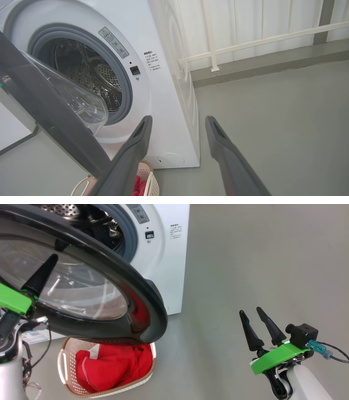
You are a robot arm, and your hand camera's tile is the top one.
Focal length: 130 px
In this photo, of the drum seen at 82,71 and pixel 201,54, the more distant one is pixel 201,54.
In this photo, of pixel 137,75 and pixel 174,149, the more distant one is pixel 174,149.
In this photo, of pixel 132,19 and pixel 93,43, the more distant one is pixel 93,43.
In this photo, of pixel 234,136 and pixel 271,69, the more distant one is pixel 271,69.
